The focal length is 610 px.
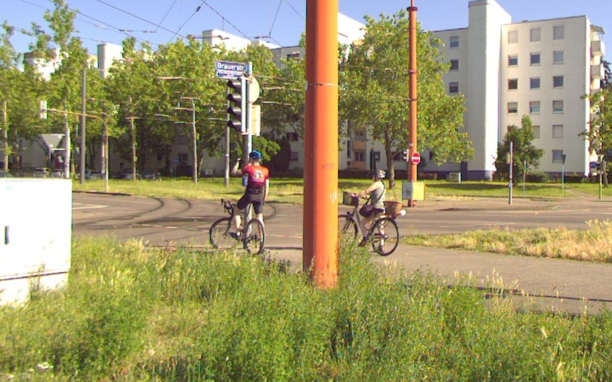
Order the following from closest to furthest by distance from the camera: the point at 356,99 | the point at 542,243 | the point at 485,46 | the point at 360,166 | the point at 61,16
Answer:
the point at 542,243 < the point at 61,16 < the point at 356,99 < the point at 485,46 < the point at 360,166

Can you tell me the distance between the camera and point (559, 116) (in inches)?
2681

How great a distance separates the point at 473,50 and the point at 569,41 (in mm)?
10953

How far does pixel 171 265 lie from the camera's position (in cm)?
801

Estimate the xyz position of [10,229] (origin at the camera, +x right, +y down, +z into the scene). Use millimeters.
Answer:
(-3275, 408, 7113)

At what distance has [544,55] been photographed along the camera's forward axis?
68.7 metres

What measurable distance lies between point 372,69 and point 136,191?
1003 inches

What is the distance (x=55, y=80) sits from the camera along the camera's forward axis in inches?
1811

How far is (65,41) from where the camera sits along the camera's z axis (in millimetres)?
46549

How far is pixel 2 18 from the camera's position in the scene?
5250 cm

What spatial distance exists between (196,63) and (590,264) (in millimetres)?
48276

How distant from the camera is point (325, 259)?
25.2ft

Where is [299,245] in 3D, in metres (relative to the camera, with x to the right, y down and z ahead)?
(-0.07, 0.66, 7.70)

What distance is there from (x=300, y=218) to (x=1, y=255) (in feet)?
11.0

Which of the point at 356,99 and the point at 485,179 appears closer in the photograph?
the point at 356,99

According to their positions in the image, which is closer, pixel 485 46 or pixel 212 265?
pixel 212 265

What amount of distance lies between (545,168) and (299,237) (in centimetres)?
6766

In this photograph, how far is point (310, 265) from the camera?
300 inches

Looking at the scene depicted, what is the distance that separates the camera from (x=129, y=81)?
2348 inches

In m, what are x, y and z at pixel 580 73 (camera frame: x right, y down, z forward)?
(31.43, -12.87, 66.66)

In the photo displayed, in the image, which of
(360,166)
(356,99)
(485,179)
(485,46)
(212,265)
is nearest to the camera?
(212,265)

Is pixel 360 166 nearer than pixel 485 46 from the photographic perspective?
No

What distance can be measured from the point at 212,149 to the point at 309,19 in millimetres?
69381
